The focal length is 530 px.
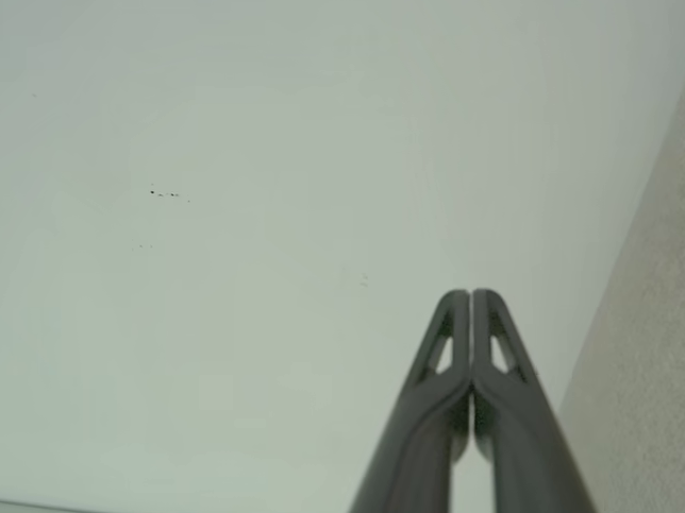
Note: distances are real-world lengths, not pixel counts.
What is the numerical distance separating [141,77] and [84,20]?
72mm

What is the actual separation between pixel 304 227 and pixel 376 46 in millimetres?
231

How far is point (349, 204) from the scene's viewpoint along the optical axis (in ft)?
2.10

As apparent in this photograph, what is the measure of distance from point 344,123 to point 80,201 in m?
0.33

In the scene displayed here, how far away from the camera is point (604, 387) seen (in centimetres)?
33.8

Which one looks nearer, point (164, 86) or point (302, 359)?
point (164, 86)

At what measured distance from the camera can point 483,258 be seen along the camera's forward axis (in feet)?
2.10

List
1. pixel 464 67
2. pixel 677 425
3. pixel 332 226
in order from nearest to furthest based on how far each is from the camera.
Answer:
pixel 677 425, pixel 464 67, pixel 332 226

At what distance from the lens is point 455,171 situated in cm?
59.2

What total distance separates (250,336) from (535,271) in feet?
1.31

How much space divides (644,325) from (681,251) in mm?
58

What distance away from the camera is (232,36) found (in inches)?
22.67

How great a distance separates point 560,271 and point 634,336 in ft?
1.12

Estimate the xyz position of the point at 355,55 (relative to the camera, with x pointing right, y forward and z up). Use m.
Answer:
(0.015, 0.554, 0.207)

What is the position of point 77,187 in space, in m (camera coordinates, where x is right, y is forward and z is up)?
(-0.300, 0.683, 0.079)

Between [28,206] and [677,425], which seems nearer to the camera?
[677,425]

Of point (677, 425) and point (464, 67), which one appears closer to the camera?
point (677, 425)

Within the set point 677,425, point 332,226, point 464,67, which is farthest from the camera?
point 332,226

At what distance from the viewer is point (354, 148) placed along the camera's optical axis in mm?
604

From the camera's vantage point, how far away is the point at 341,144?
0.61 m

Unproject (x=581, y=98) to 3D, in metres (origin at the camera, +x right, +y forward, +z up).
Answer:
(0.249, 0.519, 0.170)

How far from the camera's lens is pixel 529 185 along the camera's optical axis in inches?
22.84

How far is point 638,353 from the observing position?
0.29 meters
